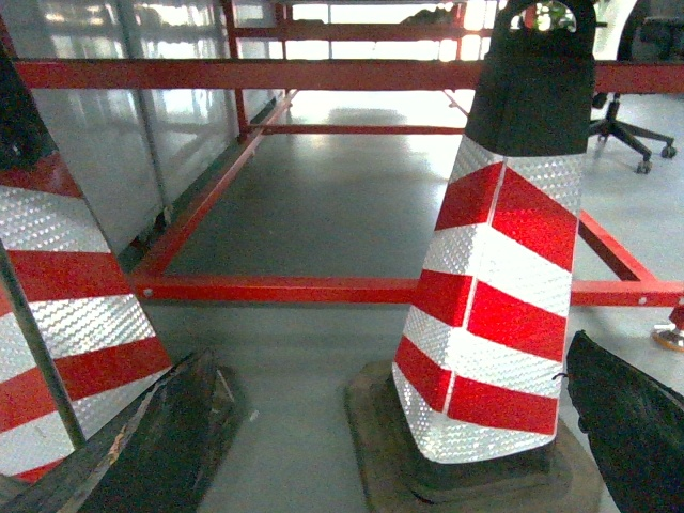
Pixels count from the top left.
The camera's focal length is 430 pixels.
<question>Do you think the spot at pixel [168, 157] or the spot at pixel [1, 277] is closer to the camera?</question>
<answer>the spot at pixel [1, 277]</answer>
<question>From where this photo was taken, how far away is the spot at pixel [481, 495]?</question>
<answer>62.3 centimeters</answer>
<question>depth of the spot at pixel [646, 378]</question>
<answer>7.9 centimeters</answer>
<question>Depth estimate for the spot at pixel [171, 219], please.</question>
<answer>139.9 centimeters</answer>
